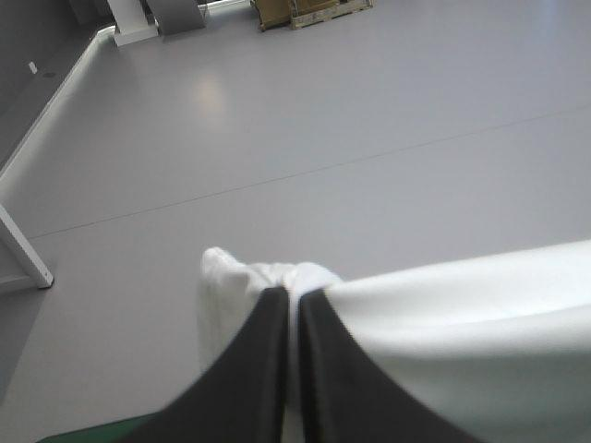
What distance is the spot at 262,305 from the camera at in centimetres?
10 centimeters
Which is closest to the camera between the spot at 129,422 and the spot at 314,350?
the spot at 314,350
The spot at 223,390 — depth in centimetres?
7 centimeters
